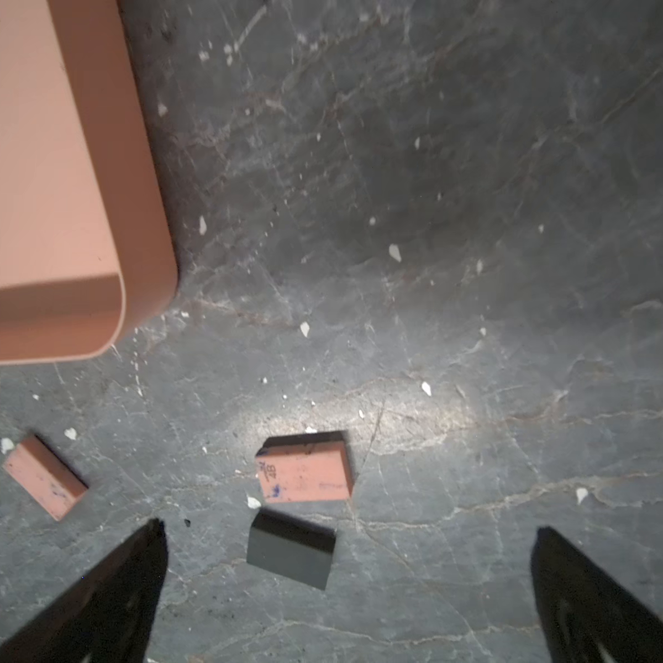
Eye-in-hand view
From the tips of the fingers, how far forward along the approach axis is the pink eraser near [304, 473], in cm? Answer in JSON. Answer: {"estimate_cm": 6.9}
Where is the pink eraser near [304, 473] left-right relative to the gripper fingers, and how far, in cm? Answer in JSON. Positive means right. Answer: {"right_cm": -2.5}
